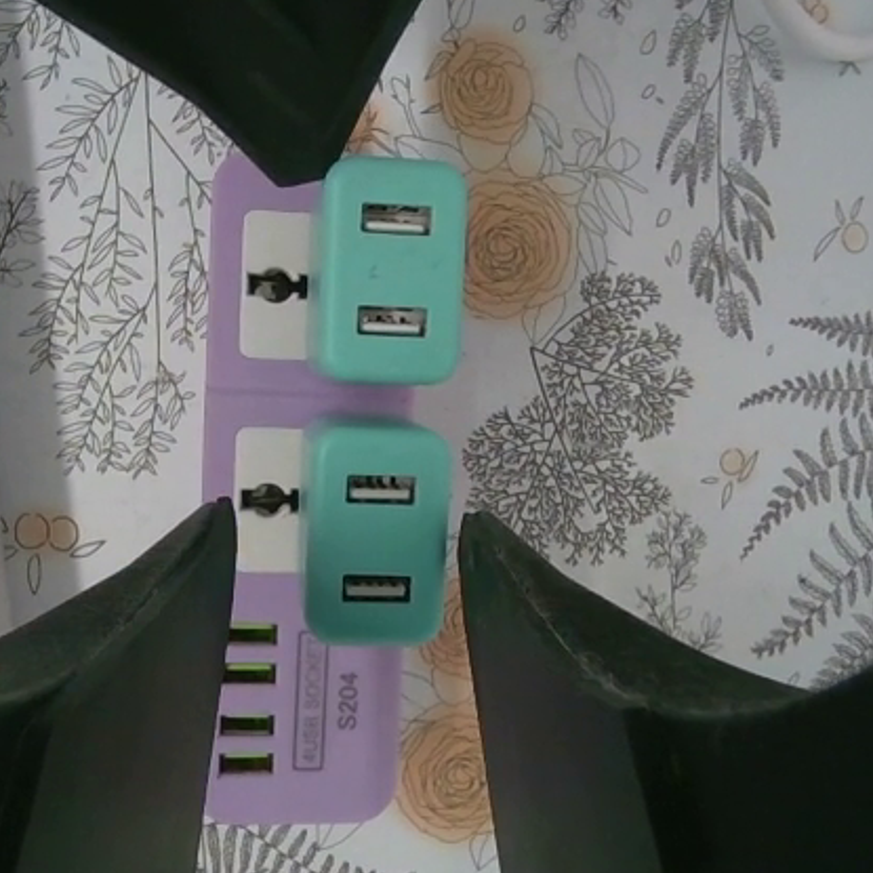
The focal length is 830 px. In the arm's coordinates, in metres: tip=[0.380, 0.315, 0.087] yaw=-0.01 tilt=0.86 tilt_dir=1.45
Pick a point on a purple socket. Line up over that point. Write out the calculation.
Purple socket: at (289, 762)
Where the gripper would land: (345, 525)
Error right in the image ≈ -0.008 m
Error up in the image ≈ -0.063 m
Image right, in the arm's axes = (cos(yaw), sin(yaw)) = (cos(-0.01), sin(-0.01)) = (1.000, -0.010)
Image up, in the arm's axes = (-sin(yaw), cos(yaw)) = (0.010, 1.000)
Move = error right * image right + error up * image up = -0.008 * (1.000, -0.010) + (-0.063) * (0.010, 1.000) = (-0.009, -0.063) m
Target = tip + move = (0.380, 0.315) + (-0.009, -0.063) = (0.371, 0.252) m
Distance to move = sqrt((-0.009)^2 + (-0.063)^2) = 0.064 m
Lined up before moving (within 0.02 m)? 0.064 >= 0.02, so no
